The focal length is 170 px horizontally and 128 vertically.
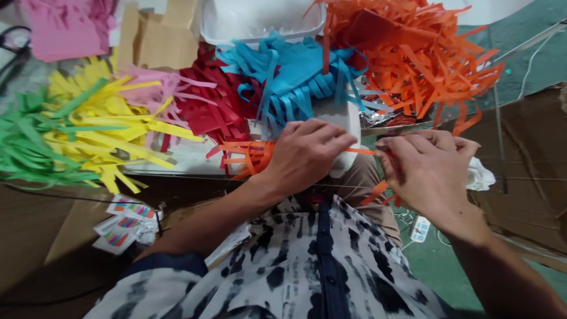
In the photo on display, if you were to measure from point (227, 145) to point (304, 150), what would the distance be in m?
0.14

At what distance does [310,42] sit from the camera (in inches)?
9.81

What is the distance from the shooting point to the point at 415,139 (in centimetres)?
20.0

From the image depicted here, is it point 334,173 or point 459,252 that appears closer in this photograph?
point 459,252

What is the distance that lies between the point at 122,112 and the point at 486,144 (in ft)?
3.46

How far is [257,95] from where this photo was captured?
0.26m

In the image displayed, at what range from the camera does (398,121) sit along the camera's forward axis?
81.7 centimetres

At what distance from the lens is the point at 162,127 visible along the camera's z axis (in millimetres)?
315

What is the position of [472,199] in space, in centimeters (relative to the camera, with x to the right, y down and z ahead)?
(58.1, 16.4, 47.9)

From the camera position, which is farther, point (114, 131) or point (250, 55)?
point (114, 131)

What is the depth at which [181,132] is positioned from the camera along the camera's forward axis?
1.013ft

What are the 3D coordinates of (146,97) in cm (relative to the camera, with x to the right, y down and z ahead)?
(-23.4, -14.2, 31.1)

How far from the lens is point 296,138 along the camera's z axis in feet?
0.69

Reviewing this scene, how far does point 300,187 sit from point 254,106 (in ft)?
0.57

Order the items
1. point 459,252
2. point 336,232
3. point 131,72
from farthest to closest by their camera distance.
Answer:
1. point 336,232
2. point 131,72
3. point 459,252

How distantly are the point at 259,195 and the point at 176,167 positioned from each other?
0.615 ft

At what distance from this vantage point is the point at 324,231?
39.6 centimetres

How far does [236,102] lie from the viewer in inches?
10.45

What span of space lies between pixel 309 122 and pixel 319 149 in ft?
0.17

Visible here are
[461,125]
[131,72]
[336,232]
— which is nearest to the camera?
[461,125]

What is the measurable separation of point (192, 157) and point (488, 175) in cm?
45.3

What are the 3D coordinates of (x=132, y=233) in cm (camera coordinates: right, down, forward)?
(-70.1, 45.8, 91.1)
